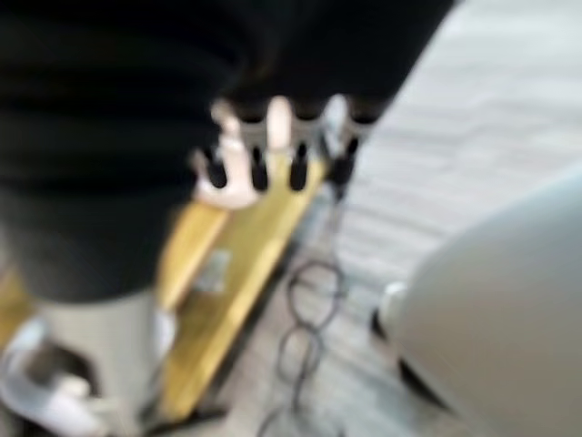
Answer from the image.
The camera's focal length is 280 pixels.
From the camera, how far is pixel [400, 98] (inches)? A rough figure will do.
25 inches

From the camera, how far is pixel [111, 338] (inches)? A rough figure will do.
4 inches

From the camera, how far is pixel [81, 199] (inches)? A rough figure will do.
2 inches

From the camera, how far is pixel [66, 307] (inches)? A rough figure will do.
3 inches

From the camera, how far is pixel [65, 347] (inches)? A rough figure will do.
4 inches

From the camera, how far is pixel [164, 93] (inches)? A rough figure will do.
2 inches

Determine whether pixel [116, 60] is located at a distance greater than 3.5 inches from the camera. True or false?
False

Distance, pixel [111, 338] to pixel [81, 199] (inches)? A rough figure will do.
3 inches

